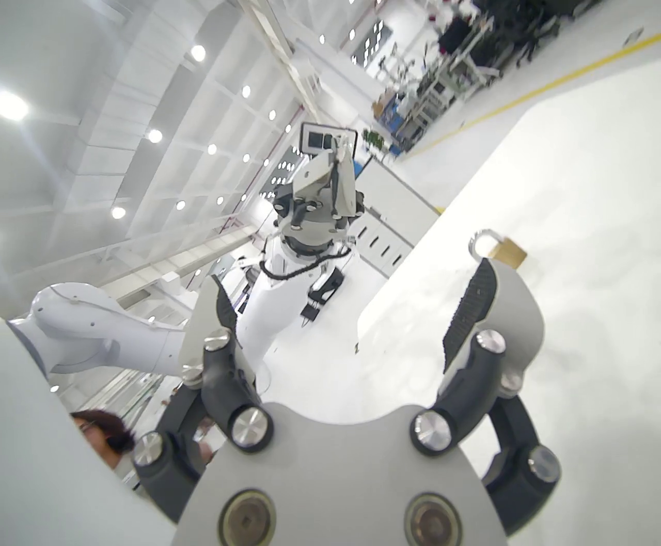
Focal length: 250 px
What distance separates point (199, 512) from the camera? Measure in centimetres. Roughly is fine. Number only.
4
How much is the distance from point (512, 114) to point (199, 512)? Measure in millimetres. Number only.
3288
